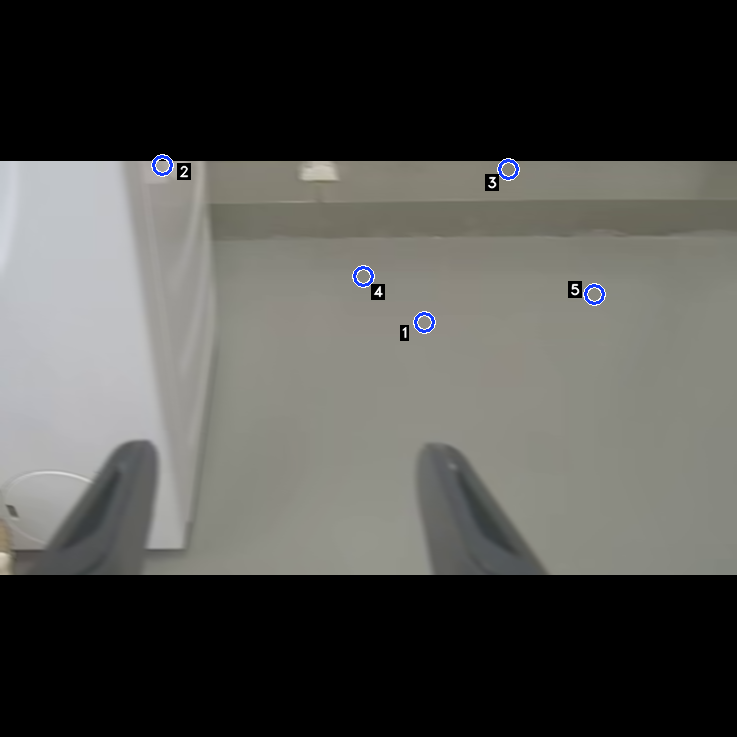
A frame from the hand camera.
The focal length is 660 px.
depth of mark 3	1.27 m
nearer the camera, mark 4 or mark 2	mark 2
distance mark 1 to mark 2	0.52 m
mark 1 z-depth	0.94 m
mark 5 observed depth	1.02 m
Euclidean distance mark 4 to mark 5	0.33 m
